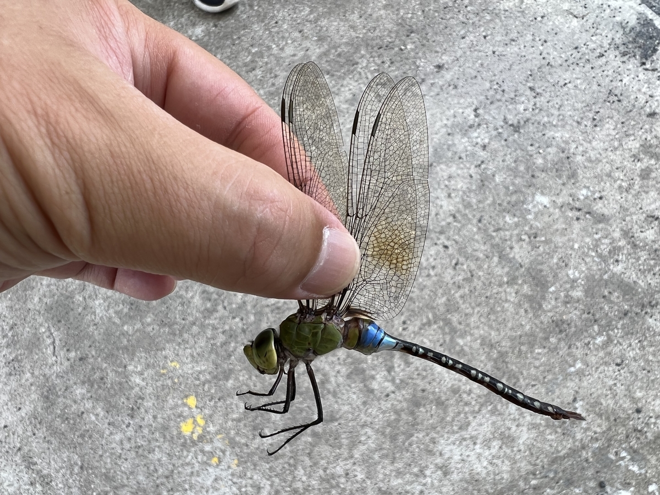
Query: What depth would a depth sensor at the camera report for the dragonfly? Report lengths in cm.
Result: 16.0
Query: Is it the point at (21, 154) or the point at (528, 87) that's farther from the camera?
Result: point at (528, 87)
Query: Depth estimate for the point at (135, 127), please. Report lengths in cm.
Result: 11.3
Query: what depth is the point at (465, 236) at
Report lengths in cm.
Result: 20.1
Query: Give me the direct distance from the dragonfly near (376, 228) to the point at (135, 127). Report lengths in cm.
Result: 6.2
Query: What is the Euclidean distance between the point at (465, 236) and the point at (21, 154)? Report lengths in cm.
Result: 12.2
